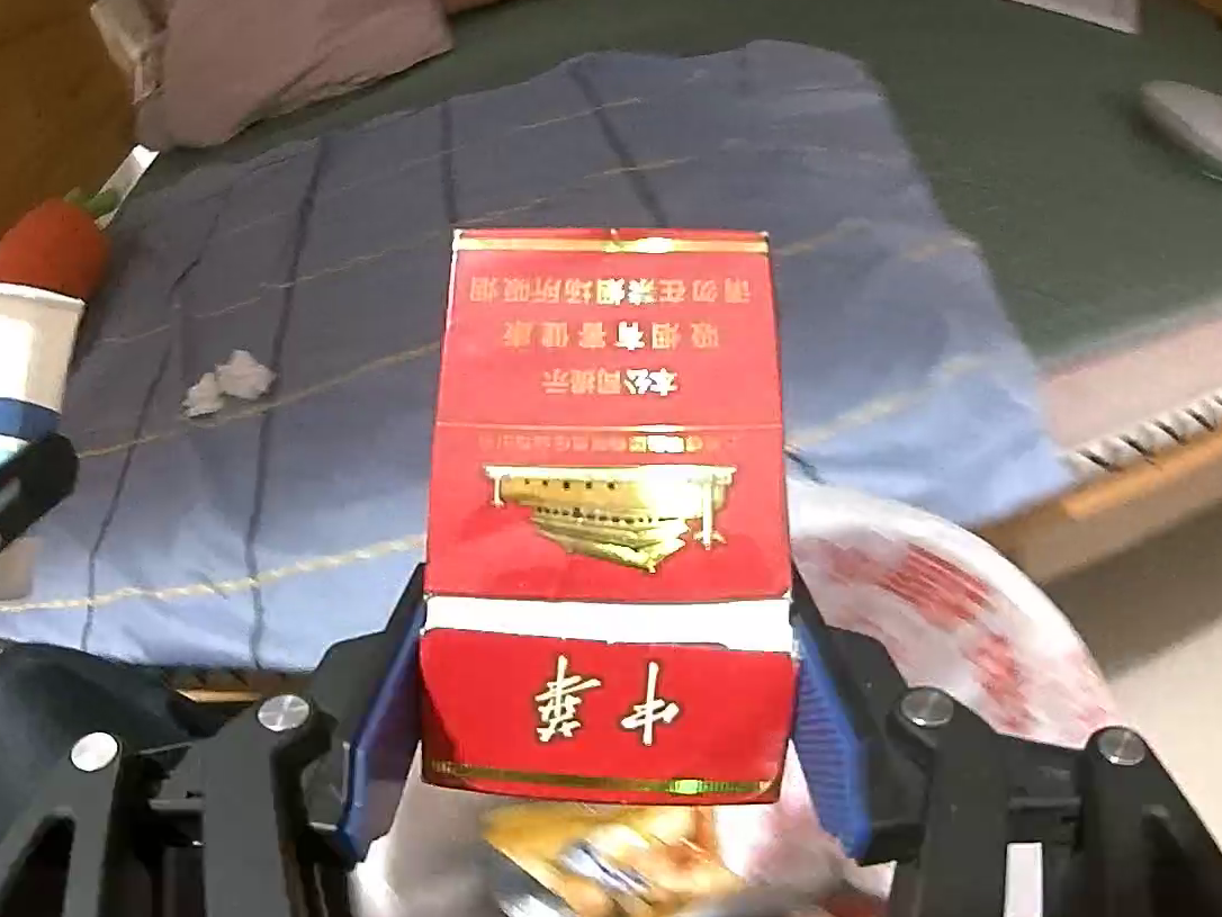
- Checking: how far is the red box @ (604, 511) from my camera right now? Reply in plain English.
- In camera coordinates, the red box @ (604, 511) has a depth of 0.101 meters.
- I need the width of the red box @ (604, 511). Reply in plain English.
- The red box @ (604, 511) is roughly 0.054 meters across.
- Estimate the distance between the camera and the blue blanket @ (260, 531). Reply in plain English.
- From the look of it, the blue blanket is 0.400 meters from the camera.
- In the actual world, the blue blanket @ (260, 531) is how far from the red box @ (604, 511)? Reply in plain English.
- The red box @ (604, 511) lies at a distance from the blue blanket @ (260, 531) of about 0.380 meters.
